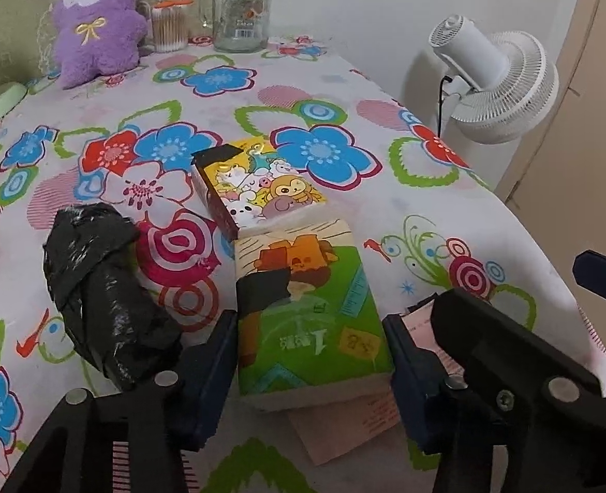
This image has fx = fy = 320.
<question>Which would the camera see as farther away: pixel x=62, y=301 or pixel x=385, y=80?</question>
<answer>Pixel x=385, y=80</answer>
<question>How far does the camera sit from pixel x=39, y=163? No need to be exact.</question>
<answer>20 cm</answer>
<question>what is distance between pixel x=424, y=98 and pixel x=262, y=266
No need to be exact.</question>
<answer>78 cm</answer>
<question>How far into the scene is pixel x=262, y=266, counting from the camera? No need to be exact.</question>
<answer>13 cm</answer>
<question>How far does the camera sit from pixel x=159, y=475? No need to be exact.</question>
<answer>5 cm</answer>
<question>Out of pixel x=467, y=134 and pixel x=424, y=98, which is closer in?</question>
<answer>Pixel x=467, y=134</answer>
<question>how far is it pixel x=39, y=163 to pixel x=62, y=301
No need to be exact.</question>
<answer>18 cm</answer>
